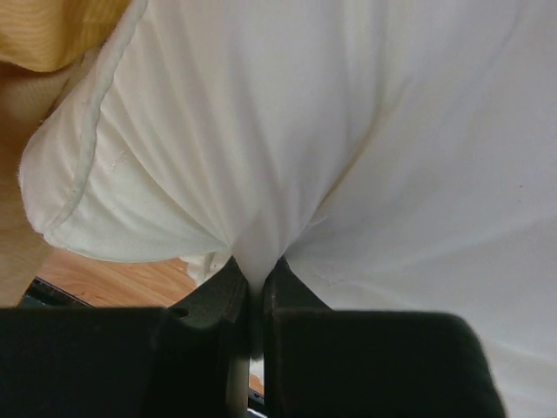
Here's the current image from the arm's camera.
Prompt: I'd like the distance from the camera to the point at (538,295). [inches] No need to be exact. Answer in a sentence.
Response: The point at (538,295) appears at a camera distance of 8 in.

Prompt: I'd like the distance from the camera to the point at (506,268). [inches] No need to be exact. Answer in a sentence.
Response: The point at (506,268) appears at a camera distance of 8 in.

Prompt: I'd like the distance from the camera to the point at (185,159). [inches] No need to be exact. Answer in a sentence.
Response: The point at (185,159) appears at a camera distance of 6 in.

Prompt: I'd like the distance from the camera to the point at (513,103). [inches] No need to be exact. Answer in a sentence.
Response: The point at (513,103) appears at a camera distance of 6 in.

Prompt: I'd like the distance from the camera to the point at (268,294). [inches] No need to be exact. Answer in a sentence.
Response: The point at (268,294) appears at a camera distance of 4 in.

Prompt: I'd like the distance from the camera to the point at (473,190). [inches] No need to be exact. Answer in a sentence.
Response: The point at (473,190) appears at a camera distance of 7 in.

